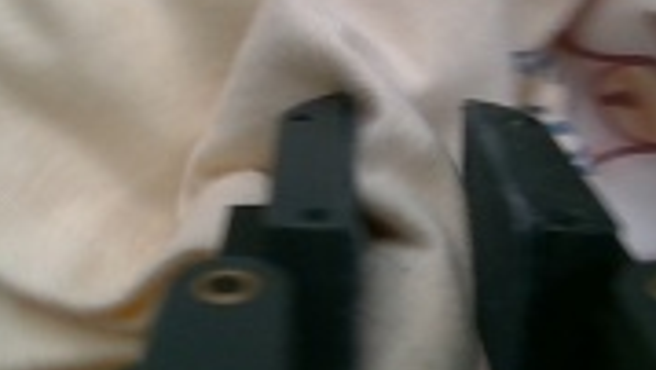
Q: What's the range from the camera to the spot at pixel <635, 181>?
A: Roughly 137 mm
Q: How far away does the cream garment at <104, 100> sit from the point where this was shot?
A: Roughly 149 mm
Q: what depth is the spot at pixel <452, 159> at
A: Roughly 114 mm
